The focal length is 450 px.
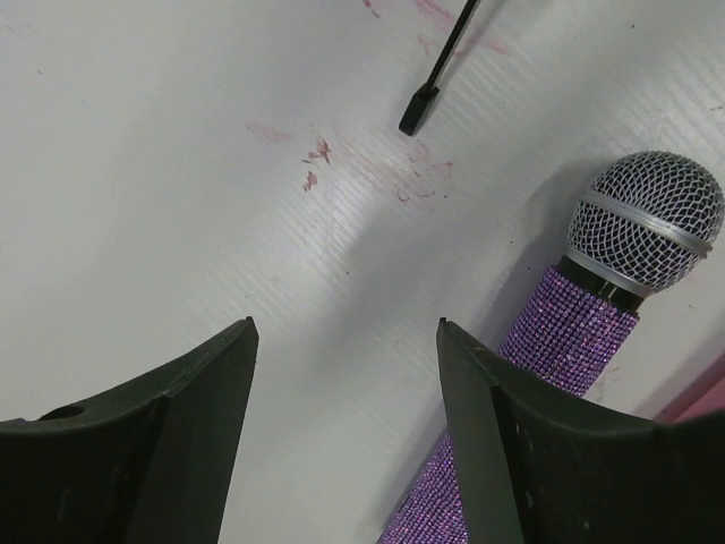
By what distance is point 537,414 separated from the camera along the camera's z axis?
0.072m

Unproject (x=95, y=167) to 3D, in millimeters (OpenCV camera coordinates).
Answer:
(-143, -58, 232)

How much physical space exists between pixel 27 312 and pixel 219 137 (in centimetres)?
16.0

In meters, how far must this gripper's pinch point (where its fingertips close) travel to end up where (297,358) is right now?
0.099

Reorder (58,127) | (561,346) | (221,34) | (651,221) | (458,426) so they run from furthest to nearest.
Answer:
1. (58,127)
2. (221,34)
3. (561,346)
4. (651,221)
5. (458,426)

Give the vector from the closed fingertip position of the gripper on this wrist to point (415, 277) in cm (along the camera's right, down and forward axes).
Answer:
(3.1, -1.9, 7.2)

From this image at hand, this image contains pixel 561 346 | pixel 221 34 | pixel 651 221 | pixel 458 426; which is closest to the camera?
pixel 458 426

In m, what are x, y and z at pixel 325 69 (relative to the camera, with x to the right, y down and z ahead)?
(-0.019, -0.097, 0.205)

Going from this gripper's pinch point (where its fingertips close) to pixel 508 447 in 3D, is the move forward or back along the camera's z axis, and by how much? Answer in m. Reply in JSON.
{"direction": "back", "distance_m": 0.072}

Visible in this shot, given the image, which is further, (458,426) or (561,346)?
(561,346)

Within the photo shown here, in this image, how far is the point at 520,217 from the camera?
0.207 meters

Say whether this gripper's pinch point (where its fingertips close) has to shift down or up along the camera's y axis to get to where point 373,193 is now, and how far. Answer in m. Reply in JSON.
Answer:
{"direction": "up", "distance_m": 0.059}

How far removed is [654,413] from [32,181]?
34.7 cm

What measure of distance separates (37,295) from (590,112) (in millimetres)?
308

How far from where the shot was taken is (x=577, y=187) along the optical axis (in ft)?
0.658

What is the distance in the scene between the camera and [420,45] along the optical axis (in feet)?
0.647

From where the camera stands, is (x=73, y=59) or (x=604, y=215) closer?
(x=604, y=215)

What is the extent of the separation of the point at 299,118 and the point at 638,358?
0.201 metres

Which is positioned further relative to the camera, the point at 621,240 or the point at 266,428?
the point at 266,428

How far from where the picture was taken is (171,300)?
0.243m

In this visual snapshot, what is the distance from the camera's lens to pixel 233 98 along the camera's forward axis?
21.4 centimetres

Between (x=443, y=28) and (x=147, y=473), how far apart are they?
0.200 meters

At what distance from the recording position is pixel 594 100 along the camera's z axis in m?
0.192

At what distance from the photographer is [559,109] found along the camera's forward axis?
0.639ft

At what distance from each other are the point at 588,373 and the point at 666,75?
13.0cm

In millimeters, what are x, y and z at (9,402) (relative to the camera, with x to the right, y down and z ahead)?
(-224, 79, 276)

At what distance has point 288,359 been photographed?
241 mm
